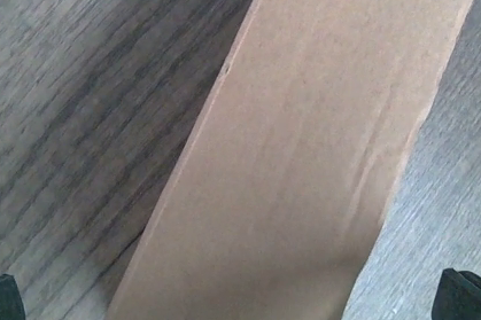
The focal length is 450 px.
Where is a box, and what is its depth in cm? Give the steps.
Pixel: (227, 306)
Opposite edges: (207, 102), (393, 190)
Span in pixels = sqrt((393 - 207)^2 + (190 - 102)^2) = 206 px
Actual span ≈ 5.1 cm
Depth = focal length * actual span / span in pixels = 450 * 5.1 / 206 = 11.1 cm
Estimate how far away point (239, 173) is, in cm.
10.8
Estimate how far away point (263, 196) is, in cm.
10.8
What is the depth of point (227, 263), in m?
0.106
